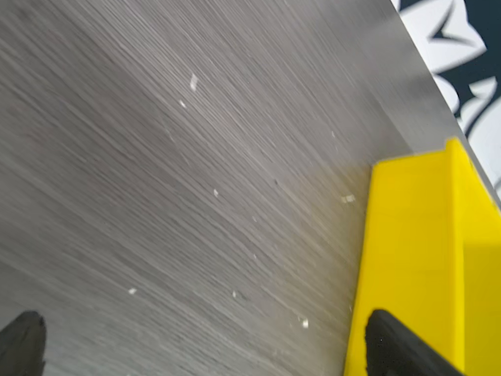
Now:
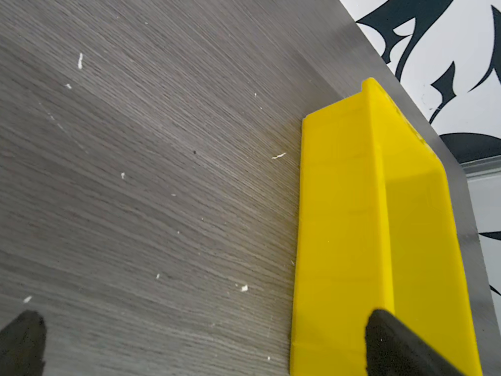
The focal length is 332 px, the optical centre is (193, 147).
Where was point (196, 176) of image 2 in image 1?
[275, 205]
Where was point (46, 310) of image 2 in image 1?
[144, 305]
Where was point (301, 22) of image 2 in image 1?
[380, 68]
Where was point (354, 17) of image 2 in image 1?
[430, 68]
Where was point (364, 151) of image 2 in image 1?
[442, 211]
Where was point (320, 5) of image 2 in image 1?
[398, 51]
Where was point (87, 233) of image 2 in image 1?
[183, 241]
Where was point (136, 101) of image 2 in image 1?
[233, 125]
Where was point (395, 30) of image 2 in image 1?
[472, 88]
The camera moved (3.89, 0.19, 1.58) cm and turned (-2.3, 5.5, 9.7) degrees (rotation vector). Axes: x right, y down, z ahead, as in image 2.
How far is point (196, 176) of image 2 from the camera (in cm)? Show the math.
Match in image 1: (275, 205)
Lens distortion: small
Without the rotation = (275, 205) rotated by (2.3, -5.5, -9.7) degrees = (249, 179)
Parallax in x = 249 − 196 = 53 px
Pixels from centre = 249 − 193 = 56 px
Depth = (focal length × move right − pixels from centre × move ahead) / parallax = (332 × 3.89 − 56 × 1.58) / 53 = (1291.48 − 88.48) / 53 = 1203 / 53 = 22.7 cm
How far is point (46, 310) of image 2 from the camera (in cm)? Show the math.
Match in image 1: (144, 305)
Lens distortion: small, but non-square pixels can throw off triangulation
Depth ≈ 14.9 cm
